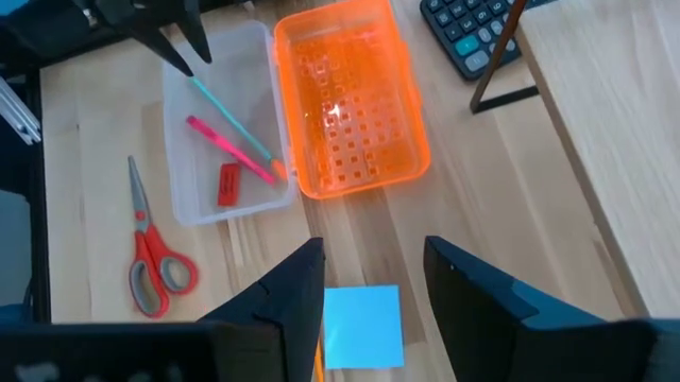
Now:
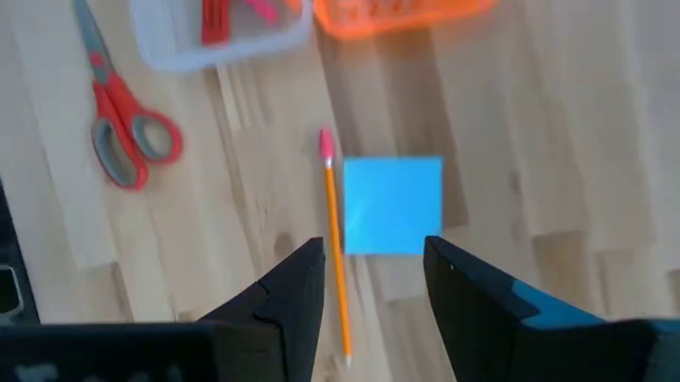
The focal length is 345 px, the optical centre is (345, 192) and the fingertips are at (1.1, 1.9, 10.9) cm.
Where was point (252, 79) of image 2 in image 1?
[253, 227]
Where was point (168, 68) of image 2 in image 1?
[192, 223]
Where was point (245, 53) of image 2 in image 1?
[248, 212]
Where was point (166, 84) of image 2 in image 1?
[189, 232]
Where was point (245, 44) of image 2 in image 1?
[248, 207]
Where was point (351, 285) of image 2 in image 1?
out of view
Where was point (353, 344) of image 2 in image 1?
out of view
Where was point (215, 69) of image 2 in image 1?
[226, 221]
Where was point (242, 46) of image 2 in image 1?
[246, 209]
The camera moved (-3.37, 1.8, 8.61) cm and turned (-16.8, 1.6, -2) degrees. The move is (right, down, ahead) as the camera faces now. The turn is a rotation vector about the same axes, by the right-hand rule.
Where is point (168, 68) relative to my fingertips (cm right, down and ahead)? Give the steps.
Same point in image 1: (192, 223)
Lens distortion: small
With the camera's turn undone = (192, 223) rotated by (16.8, -1.6, 2) degrees = (178, 115)
Shift in y = 115 - 68 = 47 px
Pixels from centre = 115 - 192 = -77 px
Depth = (focal length · move down - pixels from centre · move ahead) / shift = (345 · 1.8 - (-77) · 8.61) / 47 = (621 - (-662.97)) / 47 = 1283.97 / 47 = 27.3 cm
Right of the camera ≈ -14.2 cm
Down from the camera ≈ -9.9 cm
Offset = (right, down, depth) - fingertips = (-14.2, -9.9, 27.3) - (1.1, 1.9, 10.9) = (-15.3, -11.8, 16.4) cm
Between the fingers? no
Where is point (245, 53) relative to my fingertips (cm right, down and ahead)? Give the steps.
Same point in image 1: (248, 212)
Lens distortion: small
With the camera's turn undone = (248, 212) rotated by (16.8, -1.6, 2) degrees = (236, 105)
Shift in y = 105 - 53 = 52 px
Pixels from centre = 105 - 192 = -87 px
Depth = (focal length · move down - pixels from centre · move ahead) / shift = (345 · 1.8 - (-87) · 8.61) / 52 = (621 - (-749.07)) / 52 = 1370.07 / 52 = 26.3 cm
Right of the camera = (x - centre x) · depth / focal length = (245 - 345) · 26.3 / 345 = -7.6 cm
Down from the camera = (y - centre y) · depth / focal length = (53 - 192) · 26.3 / 345 = -10.6 cm
Offset = (right, down, depth) - fingertips = (-7.6, -10.6, 26.3) - (1.1, 1.9, 10.9) = (-8.7, -12.5, 15.4) cm
Between the fingers? no
